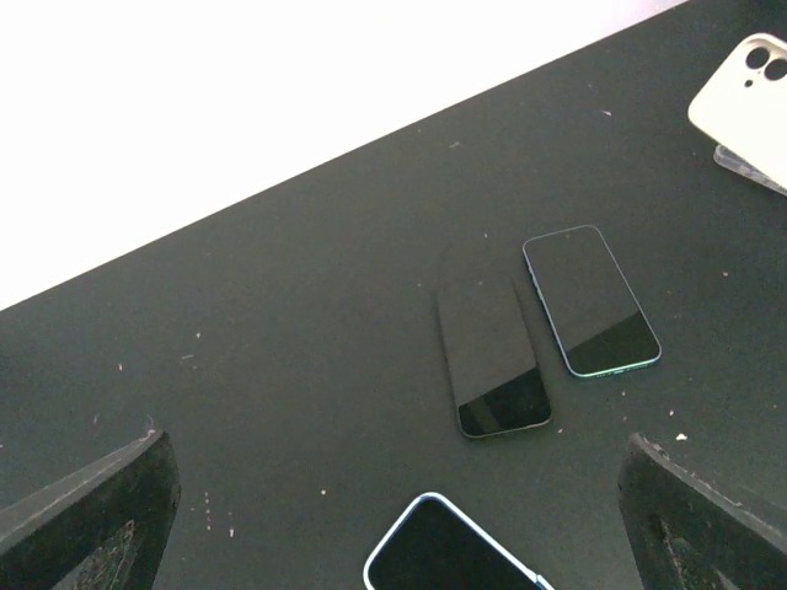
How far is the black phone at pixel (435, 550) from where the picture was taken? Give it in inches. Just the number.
12.3

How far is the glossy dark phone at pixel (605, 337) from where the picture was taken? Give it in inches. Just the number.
14.9

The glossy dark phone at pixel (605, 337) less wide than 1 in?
No

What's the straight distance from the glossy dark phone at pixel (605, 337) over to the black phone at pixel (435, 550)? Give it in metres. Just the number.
0.204

